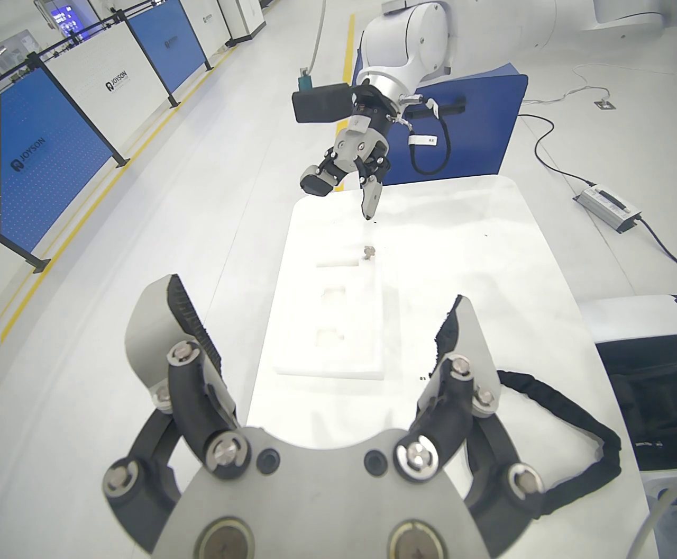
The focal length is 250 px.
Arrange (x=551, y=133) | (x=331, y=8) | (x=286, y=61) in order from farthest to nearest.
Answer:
(x=331, y=8)
(x=286, y=61)
(x=551, y=133)

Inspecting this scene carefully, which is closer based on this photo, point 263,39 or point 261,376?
point 261,376

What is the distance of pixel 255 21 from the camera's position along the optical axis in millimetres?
4682

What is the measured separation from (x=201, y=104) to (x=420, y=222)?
3.941 meters

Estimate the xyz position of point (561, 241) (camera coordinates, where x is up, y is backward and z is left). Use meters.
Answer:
(0.212, -1.178, -1.166)

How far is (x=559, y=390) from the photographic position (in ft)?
1.222

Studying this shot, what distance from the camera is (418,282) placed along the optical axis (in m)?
0.533

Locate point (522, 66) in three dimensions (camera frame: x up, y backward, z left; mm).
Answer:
(2036, -2153, -1858)

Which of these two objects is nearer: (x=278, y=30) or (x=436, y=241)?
(x=436, y=241)

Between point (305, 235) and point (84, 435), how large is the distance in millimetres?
1435

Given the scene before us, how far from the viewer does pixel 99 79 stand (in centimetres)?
241.9

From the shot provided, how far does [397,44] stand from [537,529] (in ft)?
2.121

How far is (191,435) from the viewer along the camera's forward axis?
66 millimetres

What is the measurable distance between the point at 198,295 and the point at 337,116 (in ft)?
4.627

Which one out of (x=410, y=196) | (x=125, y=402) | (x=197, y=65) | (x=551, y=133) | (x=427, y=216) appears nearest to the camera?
(x=427, y=216)

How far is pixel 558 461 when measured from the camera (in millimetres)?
324

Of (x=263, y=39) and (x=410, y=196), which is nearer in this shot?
(x=410, y=196)

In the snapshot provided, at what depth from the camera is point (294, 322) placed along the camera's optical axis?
50.8 cm

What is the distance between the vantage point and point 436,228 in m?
0.604

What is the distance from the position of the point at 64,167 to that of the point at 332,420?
3298mm

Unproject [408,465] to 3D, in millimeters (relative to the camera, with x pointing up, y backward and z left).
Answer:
(-41, -56, -19)

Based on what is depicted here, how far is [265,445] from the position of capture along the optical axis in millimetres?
61

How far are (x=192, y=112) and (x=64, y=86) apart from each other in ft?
4.468
